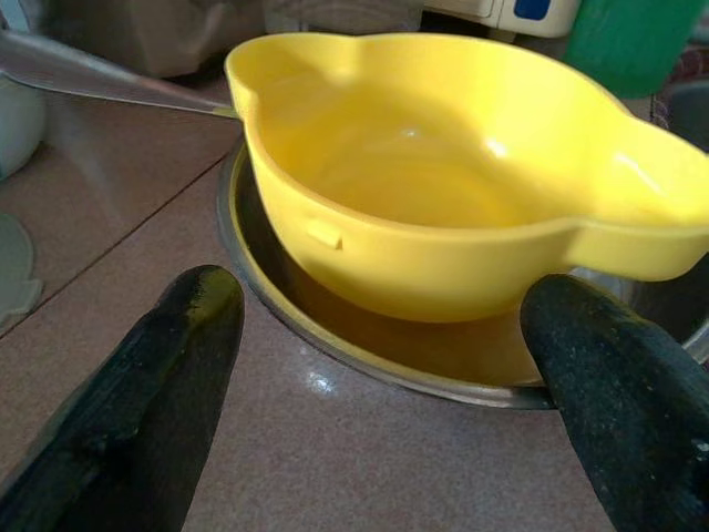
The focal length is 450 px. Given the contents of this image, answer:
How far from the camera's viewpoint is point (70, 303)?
155mm

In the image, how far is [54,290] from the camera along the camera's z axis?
0.516 ft

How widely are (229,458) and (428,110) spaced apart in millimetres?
139

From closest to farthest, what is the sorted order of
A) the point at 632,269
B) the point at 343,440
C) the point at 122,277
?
the point at 632,269 < the point at 343,440 < the point at 122,277

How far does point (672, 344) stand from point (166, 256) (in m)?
0.160

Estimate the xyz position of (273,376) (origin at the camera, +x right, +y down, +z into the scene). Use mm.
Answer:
(-27, 34, 138)

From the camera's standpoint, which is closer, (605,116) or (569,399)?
(569,399)

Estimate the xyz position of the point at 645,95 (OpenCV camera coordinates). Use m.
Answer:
(0.166, -0.099, 0.257)

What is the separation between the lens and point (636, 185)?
126 mm

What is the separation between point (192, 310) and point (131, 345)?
0.012 metres

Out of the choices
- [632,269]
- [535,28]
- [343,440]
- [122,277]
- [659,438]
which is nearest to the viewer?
[659,438]

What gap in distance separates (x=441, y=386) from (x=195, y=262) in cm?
11.4

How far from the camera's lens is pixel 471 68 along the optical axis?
167 millimetres

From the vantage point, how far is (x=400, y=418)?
0.129 meters

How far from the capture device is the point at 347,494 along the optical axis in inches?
4.60

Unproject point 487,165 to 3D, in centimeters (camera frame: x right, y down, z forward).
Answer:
(4.9, -3.8, 17.0)

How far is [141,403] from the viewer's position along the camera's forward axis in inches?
2.30

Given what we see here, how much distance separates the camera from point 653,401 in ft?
0.203

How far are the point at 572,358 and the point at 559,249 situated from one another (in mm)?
22

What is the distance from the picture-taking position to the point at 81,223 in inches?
7.10

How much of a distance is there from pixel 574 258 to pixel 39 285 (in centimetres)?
17.3

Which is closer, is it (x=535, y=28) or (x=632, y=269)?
(x=632, y=269)
